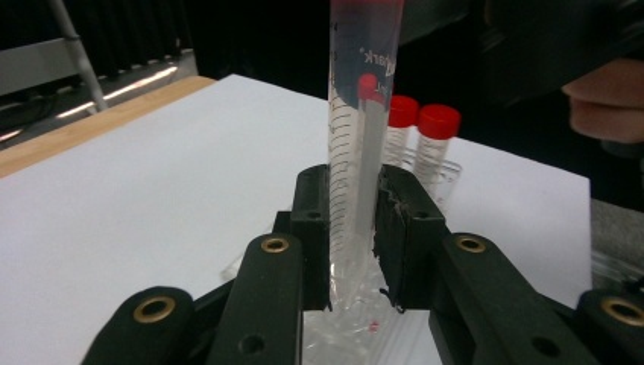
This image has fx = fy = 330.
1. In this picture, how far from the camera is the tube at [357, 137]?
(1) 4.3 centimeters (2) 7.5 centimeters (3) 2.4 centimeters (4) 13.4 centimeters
(2) 7.5 centimeters
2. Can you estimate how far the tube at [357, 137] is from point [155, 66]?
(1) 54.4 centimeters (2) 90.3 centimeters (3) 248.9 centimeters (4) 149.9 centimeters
(3) 248.9 centimeters
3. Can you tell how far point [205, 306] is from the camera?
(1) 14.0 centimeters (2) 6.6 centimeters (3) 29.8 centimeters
(2) 6.6 centimeters
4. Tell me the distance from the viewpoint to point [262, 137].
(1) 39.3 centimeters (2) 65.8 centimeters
(1) 39.3 centimeters
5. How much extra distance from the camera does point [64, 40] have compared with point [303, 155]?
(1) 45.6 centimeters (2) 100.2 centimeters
(2) 100.2 centimeters
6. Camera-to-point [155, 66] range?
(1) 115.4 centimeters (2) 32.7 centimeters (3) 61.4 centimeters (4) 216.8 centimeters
(4) 216.8 centimeters
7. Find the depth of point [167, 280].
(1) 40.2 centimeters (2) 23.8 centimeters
(2) 23.8 centimeters
